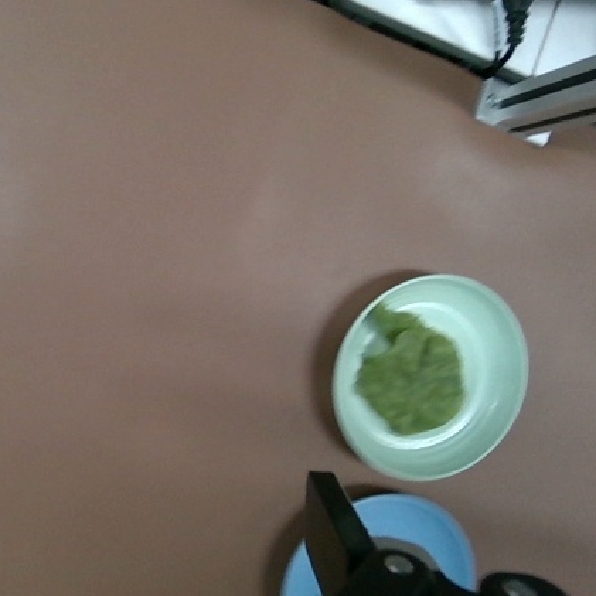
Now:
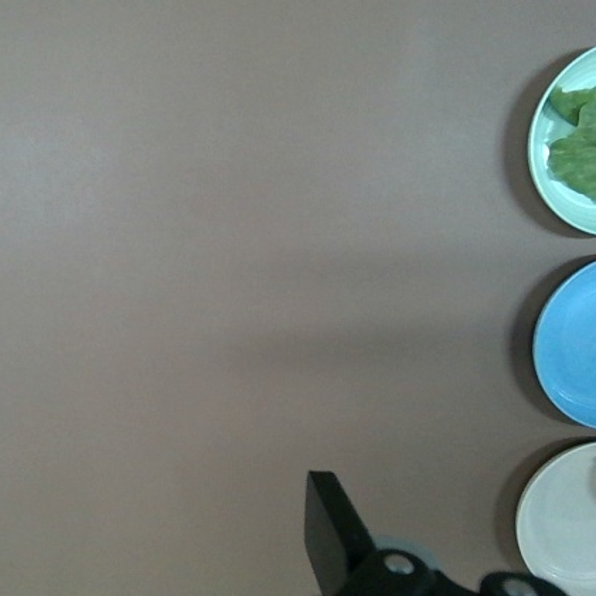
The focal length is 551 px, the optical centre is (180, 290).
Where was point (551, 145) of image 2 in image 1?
[364, 358]
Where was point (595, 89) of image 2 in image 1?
[417, 318]
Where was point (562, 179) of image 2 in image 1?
[365, 397]
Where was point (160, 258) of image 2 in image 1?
out of view
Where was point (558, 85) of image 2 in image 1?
[386, 300]
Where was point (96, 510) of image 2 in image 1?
out of view
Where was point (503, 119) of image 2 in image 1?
[326, 314]
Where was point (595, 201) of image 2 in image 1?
[390, 430]
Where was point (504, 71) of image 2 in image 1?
[341, 265]
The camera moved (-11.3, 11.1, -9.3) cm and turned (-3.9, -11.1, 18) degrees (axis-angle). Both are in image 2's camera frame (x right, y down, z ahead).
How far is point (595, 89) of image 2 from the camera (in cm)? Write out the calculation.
In image 1: (417, 318)
Lens distortion: small
Without the rotation = (417, 318) rotated by (3.9, 11.1, -18) degrees = (547, 181)
Shift in y = 181 - 89 = 92 px
Pixels from centre = 181 - 290 = -109 px
Depth = (focal length * move down - pixels from centre * move ahead) / shift = (551 * 11.1 - (-109) * (-9.3)) / 92 = (6116.1 - 1013.7) / 92 = 5102.4 / 92 = 55.5 cm
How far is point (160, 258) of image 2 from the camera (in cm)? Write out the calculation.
In image 1: out of view, so can't triangulate
Depth by eye: about 60.2 cm
